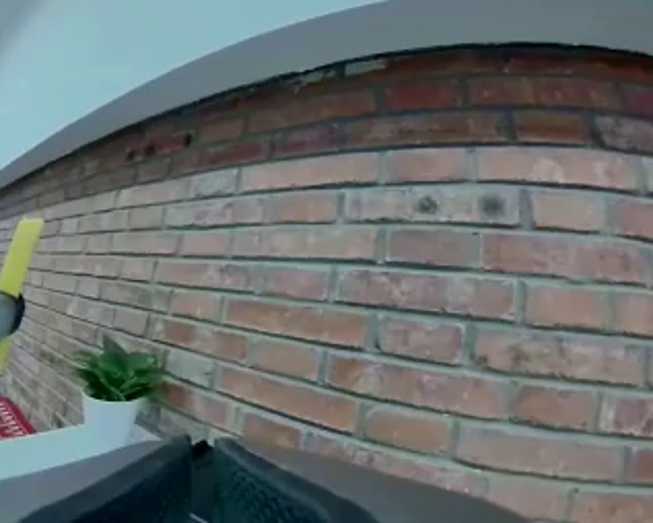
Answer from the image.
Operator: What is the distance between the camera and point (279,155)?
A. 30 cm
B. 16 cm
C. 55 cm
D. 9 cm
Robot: C
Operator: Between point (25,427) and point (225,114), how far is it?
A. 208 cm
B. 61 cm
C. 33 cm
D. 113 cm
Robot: D
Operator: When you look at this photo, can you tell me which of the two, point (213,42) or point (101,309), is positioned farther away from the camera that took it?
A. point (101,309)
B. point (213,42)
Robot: A
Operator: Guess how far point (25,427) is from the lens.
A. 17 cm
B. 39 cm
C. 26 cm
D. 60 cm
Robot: D
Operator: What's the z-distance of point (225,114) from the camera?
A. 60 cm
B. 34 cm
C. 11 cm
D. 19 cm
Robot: A
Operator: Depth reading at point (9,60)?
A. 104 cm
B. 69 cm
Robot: A
